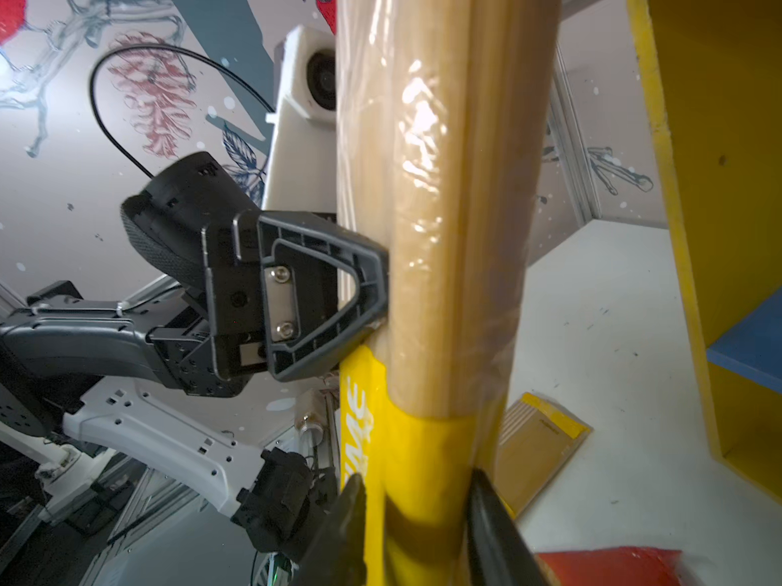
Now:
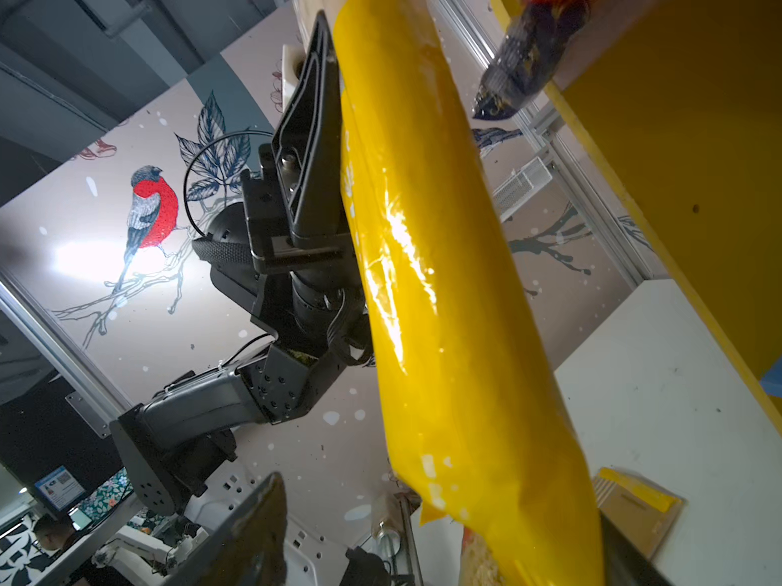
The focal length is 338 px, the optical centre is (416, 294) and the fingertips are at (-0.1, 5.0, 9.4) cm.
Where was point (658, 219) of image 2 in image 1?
[687, 165]
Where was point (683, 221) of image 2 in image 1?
[706, 171]
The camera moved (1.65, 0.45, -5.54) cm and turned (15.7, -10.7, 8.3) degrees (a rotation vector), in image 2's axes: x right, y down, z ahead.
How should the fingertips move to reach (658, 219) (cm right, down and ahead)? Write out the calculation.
In image 1: (687, 165)
Lens distortion: small
With the camera's turn undone = (687, 165) rotated by (-15.7, 10.7, -8.3) degrees = (760, 205)
Disparity in x = 760 − 658 = 102 px
Pixels from centre = 760 − 416 = 344 px
Depth = (focal length × move right − pixels from centre × move ahead) ÷ disparity = (338 × 1.65 − 344 × (-5.54)) ÷ 102 = (557.7 − (-1905.76)) ÷ 102 = 2463.46 ÷ 102 = 24.2 cm
Right of the camera ≈ 17.4 cm
Down from the camera ≈ -5.0 cm
Offset = (right, down, depth) − fingertips = (17.4, -5.0, 24.2) − (-0.1, 5.0, 9.4) = (17.5, -10.0, 14.8) cm
Between the fingers? no
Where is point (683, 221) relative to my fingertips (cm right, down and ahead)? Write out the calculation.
In image 1: (706, 171)
Lens distortion: small
With the camera's turn undone = (706, 171) rotated by (-15.7, 10.7, -8.3) degrees = (786, 206)
Disparity in x = 786 − 683 = 103 px
Pixels from centre = 786 − 416 = 370 px
Depth = (focal length × move right − pixels from centre × move ahead) ÷ disparity = (338 × 1.65 − 370 × (-5.54)) ÷ 103 = (557.7 − (-2049.8)) ÷ 103 = 2607.5 ÷ 103 = 25.3 cm
Right of the camera ≈ 20.0 cm
Down from the camera ≈ -5.1 cm
Offset = (right, down, depth) − fingertips = (20.0, -5.1, 25.3) − (-0.1, 5.0, 9.4) = (20.1, -10.1, 15.9) cm
Between the fingers? no
